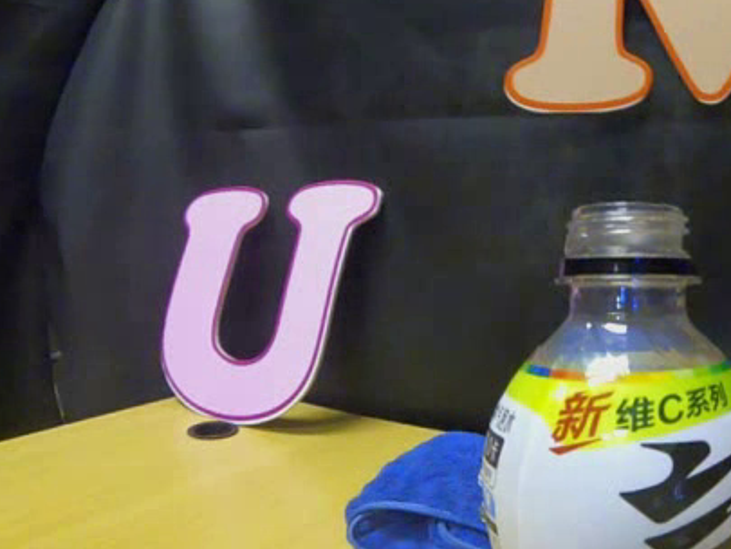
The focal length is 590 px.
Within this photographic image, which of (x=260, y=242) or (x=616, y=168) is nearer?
(x=616, y=168)

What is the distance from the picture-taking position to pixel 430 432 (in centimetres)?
59.1

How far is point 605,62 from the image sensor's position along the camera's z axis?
44.1cm

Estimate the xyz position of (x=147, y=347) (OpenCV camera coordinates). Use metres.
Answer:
(-0.323, 0.102, 0.774)

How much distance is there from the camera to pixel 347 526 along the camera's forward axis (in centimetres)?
36.5

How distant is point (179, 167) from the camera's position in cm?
81.4

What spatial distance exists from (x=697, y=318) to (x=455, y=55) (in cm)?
38.8

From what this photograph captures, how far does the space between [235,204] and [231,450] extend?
0.353m

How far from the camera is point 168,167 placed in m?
0.812

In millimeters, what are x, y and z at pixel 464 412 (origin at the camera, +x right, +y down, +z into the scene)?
(103, 170, 604)

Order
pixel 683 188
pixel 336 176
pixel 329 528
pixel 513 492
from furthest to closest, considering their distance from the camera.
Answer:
pixel 336 176 → pixel 683 188 → pixel 329 528 → pixel 513 492

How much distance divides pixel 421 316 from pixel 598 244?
507mm

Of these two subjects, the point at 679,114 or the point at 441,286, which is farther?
the point at 441,286

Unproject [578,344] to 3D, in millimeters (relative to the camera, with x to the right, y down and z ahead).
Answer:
(43, 16, 110)

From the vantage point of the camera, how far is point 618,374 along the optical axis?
9.6 cm

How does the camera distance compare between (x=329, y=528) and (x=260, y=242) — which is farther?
(x=260, y=242)

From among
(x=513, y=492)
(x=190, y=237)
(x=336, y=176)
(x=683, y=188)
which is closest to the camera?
(x=513, y=492)

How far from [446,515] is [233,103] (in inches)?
25.90

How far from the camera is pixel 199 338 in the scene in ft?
2.306

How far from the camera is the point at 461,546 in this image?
31.1 centimetres

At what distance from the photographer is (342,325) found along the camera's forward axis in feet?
2.218

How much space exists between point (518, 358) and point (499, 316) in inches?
2.06

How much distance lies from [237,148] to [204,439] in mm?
412
